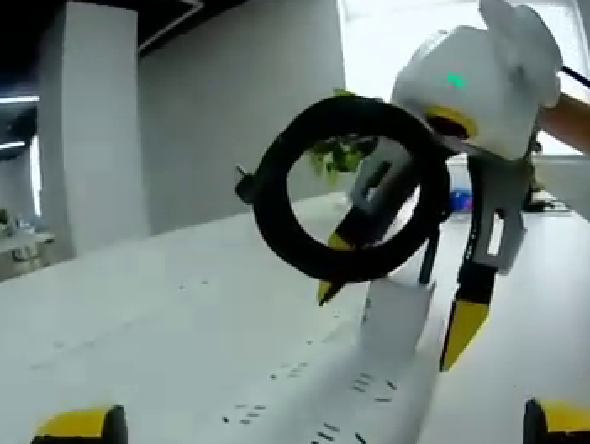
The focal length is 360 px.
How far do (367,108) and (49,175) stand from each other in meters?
2.917

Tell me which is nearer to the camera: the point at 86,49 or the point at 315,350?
the point at 315,350

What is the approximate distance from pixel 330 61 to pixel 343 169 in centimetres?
174.2

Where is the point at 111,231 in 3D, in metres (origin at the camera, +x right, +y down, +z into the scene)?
(-1.406, 0.053, 2.460)

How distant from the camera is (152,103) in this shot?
335.9 cm

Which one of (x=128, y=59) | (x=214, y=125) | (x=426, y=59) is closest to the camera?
(x=426, y=59)

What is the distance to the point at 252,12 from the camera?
259.0 centimetres

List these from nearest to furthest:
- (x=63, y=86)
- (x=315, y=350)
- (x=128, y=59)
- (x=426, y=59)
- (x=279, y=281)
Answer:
1. (x=426, y=59)
2. (x=315, y=350)
3. (x=279, y=281)
4. (x=63, y=86)
5. (x=128, y=59)

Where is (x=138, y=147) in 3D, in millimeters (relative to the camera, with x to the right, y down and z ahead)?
(-1272, -618, 2643)

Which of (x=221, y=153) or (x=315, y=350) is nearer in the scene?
(x=315, y=350)

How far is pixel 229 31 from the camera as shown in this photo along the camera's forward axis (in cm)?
274.1

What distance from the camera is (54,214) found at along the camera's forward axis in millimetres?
2314

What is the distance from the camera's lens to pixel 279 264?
0.541m

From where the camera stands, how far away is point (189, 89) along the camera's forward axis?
3071 millimetres

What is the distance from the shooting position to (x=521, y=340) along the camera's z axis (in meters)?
0.224

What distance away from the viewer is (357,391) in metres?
0.165

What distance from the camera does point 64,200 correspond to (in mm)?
2182

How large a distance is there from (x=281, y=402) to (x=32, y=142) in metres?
5.572

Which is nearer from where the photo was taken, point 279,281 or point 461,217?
point 279,281

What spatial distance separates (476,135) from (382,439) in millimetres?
148

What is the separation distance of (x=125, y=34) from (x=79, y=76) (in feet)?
1.863

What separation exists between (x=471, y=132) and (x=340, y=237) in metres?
0.109

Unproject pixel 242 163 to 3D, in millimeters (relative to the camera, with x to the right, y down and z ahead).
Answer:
(-431, -479, 2883)
